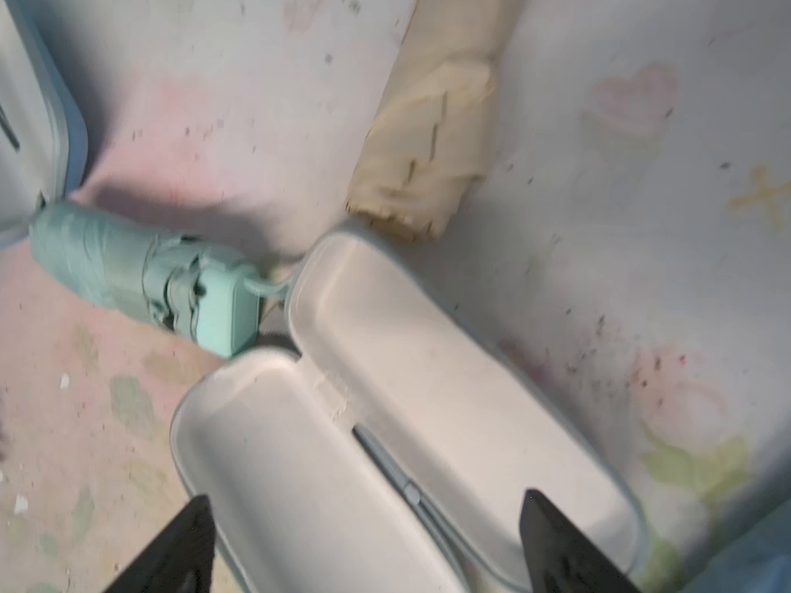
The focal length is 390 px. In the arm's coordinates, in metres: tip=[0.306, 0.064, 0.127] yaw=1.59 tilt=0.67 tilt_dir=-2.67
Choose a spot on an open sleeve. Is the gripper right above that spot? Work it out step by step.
Open sleeve: pixel (398, 408)
Where the gripper would land: (432, 420)
Offset right in the image ~ -0.018 m
Offset up in the image ~ 0.004 m
Image right, in the arm's axes = (cos(yaw), sin(yaw)) = (cos(1.59), sin(1.59)) = (-0.019, 1.000)
Image up, in the arm's axes = (-sin(yaw), cos(yaw)) = (-1.000, -0.019)
Move = offset right * image right + offset up * image up = -0.018 * (-0.019, 1.000) + 0.004 * (-1.000, -0.019) = (-0.004, -0.018) m
New position = tip + move = (0.306, 0.064) + (-0.004, -0.018) = (0.302, 0.046) m
Length of the move = sqrt((-0.004)**2 + (-0.018)**2) = 0.018 m
Lined up (within 0.02 m)? 0.018 < 0.02, so yes
